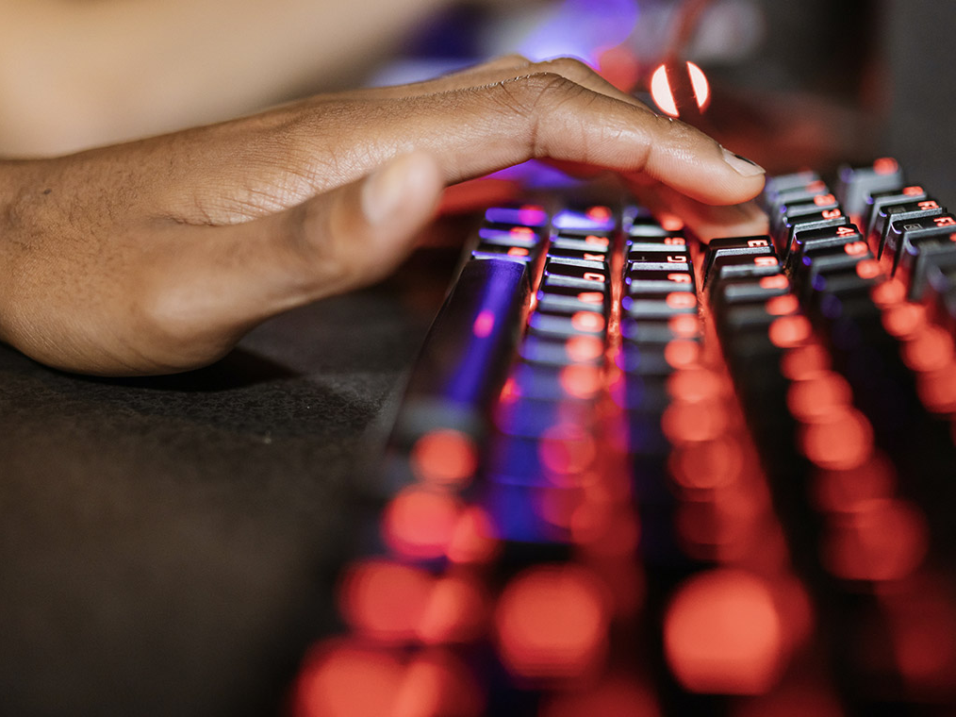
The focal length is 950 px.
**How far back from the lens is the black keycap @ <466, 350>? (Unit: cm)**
19.4

